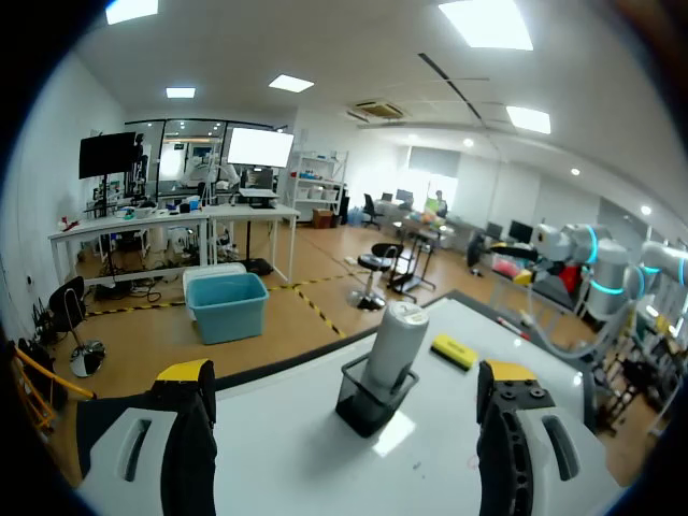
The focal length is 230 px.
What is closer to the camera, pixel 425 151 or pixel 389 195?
pixel 425 151

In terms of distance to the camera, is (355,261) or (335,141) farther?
(335,141)

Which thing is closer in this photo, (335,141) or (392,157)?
(335,141)

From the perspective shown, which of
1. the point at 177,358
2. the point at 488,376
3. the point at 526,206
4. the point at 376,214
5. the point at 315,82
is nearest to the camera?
the point at 488,376

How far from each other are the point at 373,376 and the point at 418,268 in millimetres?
3238

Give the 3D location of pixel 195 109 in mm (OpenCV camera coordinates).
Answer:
(-3531, -3596, 3367)

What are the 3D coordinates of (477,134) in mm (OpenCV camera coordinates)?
(2296, -2342, 3101)

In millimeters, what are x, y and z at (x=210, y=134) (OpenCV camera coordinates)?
(-3236, -3051, 3924)

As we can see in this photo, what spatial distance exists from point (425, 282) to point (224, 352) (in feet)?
8.252

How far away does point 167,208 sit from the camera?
54.84 inches

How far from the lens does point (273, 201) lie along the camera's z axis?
6.794 feet

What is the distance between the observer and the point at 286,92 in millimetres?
3065

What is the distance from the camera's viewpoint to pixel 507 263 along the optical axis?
1.332 meters

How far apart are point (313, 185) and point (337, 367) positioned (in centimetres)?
466.3

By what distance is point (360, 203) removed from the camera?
5.459m

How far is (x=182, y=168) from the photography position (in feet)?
12.467

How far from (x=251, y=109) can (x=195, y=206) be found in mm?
4041

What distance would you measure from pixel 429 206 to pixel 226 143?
15.642 ft

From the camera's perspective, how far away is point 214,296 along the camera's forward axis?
143.4 centimetres

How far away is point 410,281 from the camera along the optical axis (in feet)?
9.338

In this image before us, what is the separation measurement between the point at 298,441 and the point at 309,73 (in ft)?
11.837

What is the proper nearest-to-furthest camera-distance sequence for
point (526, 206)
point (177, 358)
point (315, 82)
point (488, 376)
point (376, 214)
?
point (488, 376)
point (177, 358)
point (315, 82)
point (526, 206)
point (376, 214)

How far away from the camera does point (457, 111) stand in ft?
8.768
